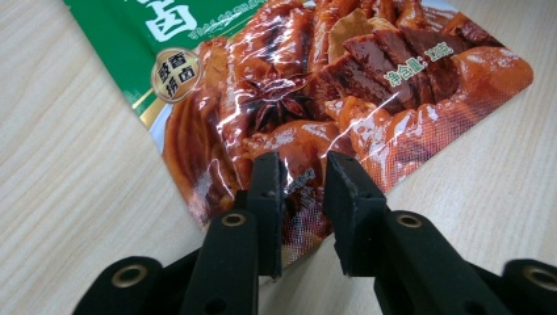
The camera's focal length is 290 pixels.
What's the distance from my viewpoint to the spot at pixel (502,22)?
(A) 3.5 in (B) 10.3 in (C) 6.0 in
(C) 6.0 in
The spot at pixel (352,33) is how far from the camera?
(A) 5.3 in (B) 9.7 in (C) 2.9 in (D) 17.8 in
(A) 5.3 in
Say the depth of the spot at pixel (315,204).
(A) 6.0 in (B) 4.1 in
(B) 4.1 in
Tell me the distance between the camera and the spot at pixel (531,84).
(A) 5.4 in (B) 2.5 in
(A) 5.4 in
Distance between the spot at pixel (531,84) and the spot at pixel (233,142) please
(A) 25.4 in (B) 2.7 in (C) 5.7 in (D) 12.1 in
(C) 5.7 in
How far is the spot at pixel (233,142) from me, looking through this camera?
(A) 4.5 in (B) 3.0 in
(A) 4.5 in
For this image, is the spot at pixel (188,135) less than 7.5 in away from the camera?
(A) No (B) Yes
(B) Yes
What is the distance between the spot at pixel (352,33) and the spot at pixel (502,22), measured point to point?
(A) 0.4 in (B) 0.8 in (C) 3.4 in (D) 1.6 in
(C) 3.4 in
